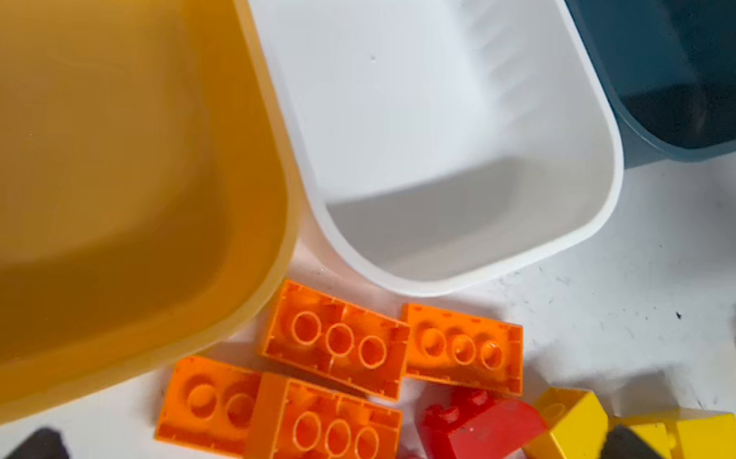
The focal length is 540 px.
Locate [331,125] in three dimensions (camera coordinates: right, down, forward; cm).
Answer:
(-2.0, -5.3, 28.5)

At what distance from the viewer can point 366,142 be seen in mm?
291

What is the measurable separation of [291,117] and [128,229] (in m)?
0.093

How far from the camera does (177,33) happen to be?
0.860 feet

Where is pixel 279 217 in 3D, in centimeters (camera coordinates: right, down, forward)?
(-3.5, -0.5, 21.2)

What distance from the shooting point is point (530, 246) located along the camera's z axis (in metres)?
0.246

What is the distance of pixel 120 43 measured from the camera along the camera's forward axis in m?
0.252

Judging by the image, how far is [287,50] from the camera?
28.3 centimetres

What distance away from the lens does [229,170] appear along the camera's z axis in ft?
0.840

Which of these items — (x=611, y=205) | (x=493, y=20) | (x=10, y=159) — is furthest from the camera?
(x=493, y=20)

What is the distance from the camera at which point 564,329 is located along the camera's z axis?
0.319 metres

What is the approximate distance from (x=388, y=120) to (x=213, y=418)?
6.40 inches

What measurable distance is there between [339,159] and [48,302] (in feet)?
0.479

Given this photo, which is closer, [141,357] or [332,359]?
[141,357]

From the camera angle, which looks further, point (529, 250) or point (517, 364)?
point (517, 364)

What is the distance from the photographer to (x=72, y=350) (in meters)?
0.224

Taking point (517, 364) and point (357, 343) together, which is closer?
point (357, 343)

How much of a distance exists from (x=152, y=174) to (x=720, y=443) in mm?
304

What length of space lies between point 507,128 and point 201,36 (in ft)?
0.591

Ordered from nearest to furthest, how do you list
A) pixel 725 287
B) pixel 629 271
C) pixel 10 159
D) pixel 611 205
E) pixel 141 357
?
pixel 141 357
pixel 10 159
pixel 611 205
pixel 629 271
pixel 725 287

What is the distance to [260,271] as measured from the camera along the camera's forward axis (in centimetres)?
20.7

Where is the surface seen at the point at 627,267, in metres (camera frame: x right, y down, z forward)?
(0.153, 0.018, 0.343)

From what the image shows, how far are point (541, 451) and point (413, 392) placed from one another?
0.063 m
